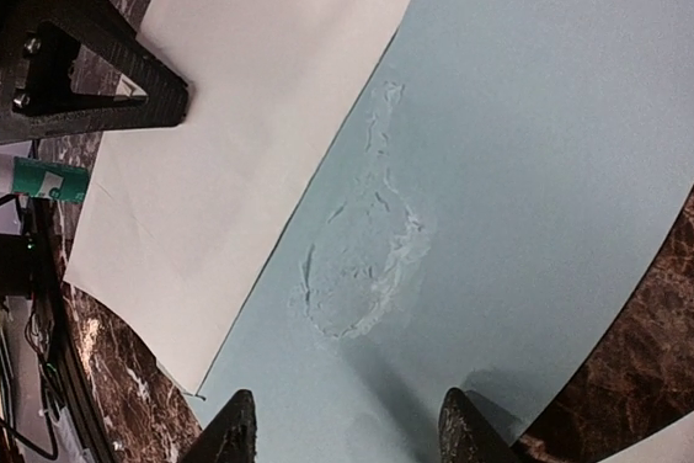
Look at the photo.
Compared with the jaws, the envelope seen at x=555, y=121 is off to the right.
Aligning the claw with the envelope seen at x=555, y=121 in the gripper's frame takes 4.8 centimeters right and 6.5 centimeters up.
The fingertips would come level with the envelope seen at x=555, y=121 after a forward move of 2.5 centimeters.
